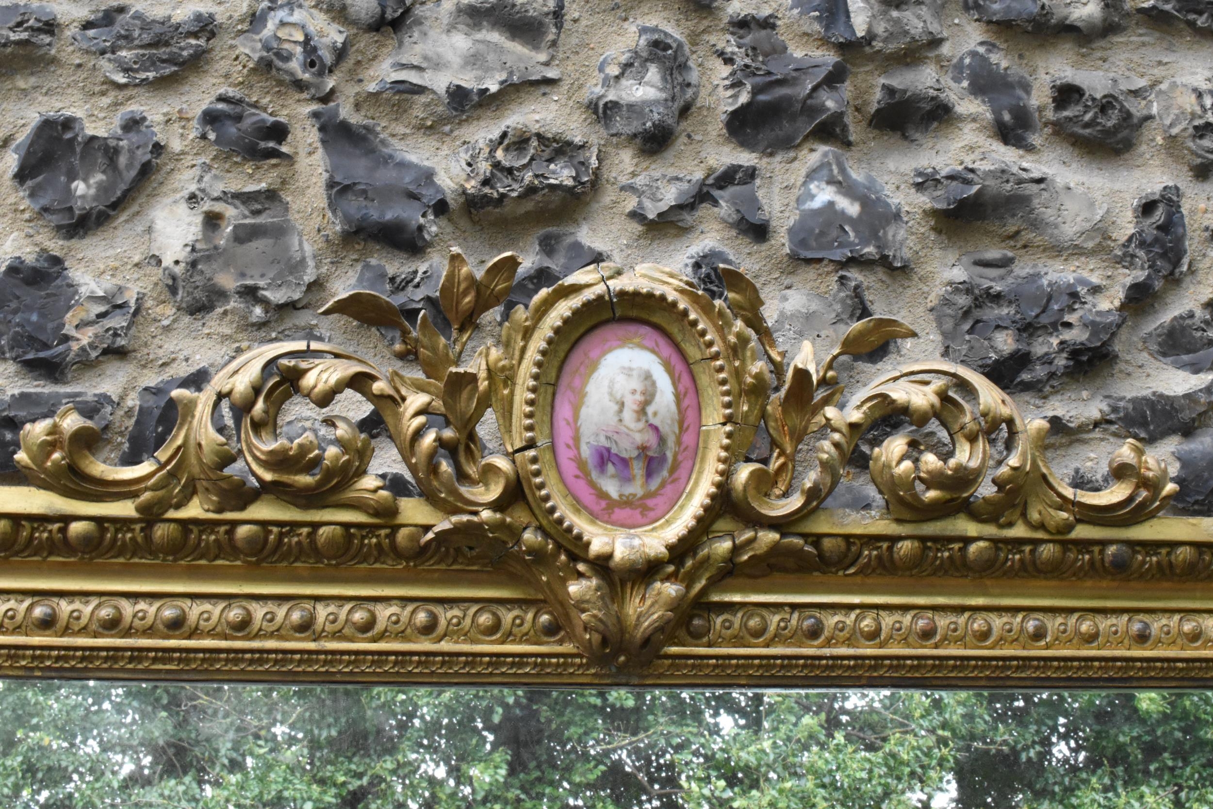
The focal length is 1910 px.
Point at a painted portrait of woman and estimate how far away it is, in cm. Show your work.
Pixel: (625, 422)
Edge pixels: (625, 321), (627, 526)
Span in pixels = √((627 − 625)² + (526 − 321)²) = 205 px
Real span ≈ 12.7 cm
Depth = focal length × real span ÷ span in pixels = 1910 × 12.7 ÷ 205 = 118.3 cm
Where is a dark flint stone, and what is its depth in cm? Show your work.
Pixel: (1013, 200)
Edge pixels: (913, 173), (1100, 220)
Span in pixels = √((1100 − 913)² + (220 − 173)²) = 193 px
Real span ≈ 13.1 cm
Depth = focal length × real span ÷ span in pixels = 1910 × 13.1 ÷ 193 = 129.6 cm
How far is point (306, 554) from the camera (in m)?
1.144
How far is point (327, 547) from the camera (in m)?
1.140
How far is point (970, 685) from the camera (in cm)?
121.0
